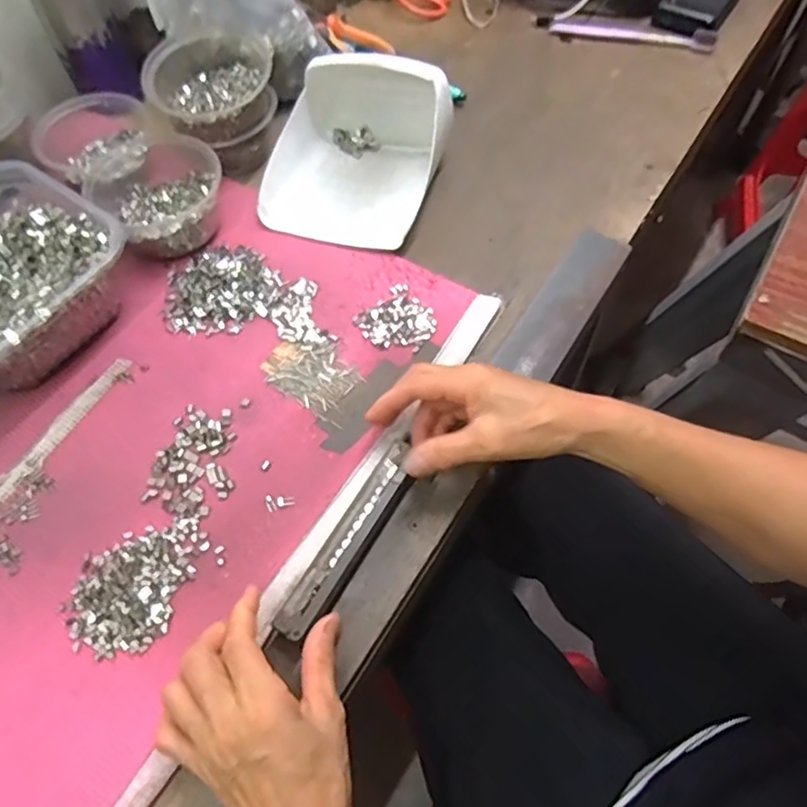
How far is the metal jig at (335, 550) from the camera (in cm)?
41.6
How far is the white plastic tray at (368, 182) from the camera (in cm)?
57.0
